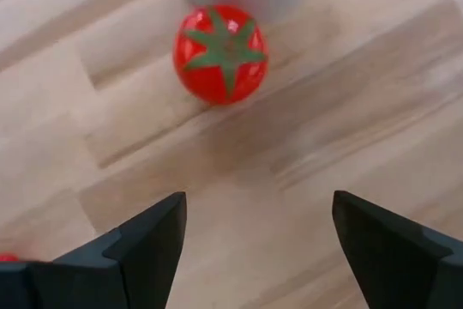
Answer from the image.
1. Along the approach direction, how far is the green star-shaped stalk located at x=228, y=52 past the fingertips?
5.2 cm
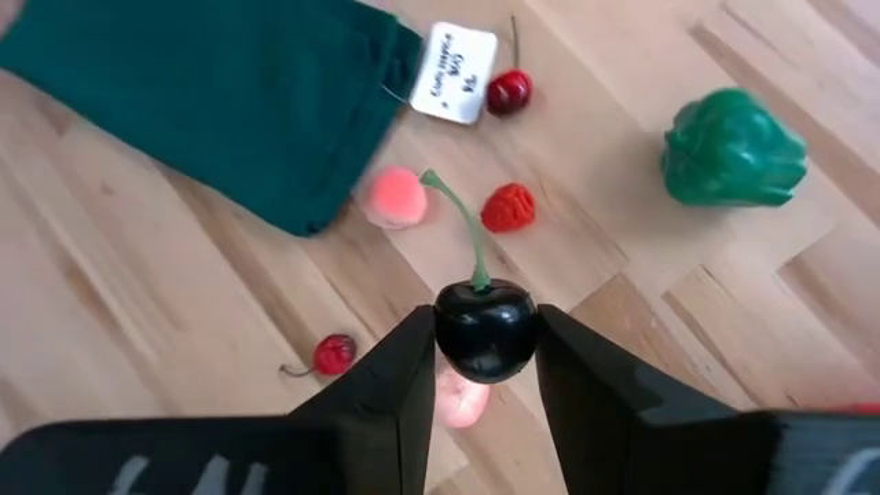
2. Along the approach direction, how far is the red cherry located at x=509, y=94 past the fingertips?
12.9 cm
